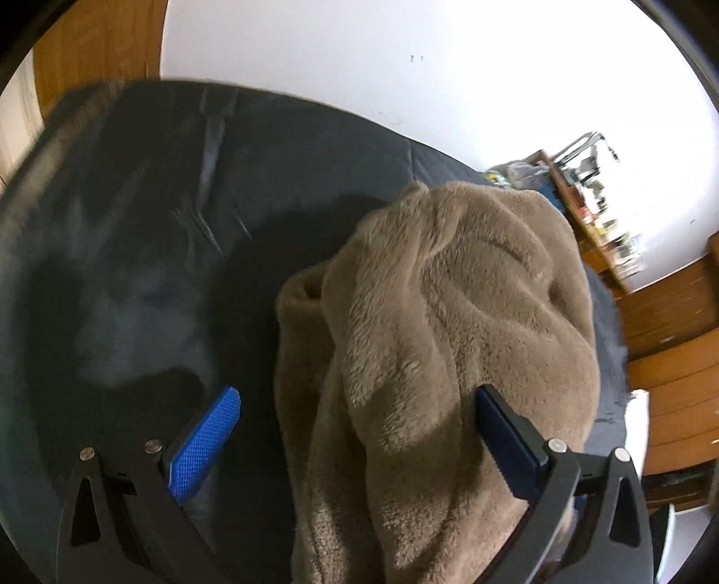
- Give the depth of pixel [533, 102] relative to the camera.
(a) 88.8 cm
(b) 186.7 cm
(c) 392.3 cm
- a
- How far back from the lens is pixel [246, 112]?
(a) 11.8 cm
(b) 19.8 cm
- b
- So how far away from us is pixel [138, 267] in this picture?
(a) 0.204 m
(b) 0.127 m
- b
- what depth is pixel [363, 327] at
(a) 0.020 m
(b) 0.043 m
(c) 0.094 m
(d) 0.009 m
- c
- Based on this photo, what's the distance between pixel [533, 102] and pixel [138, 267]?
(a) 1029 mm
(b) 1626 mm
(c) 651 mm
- b
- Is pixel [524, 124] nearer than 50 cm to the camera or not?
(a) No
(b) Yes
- a
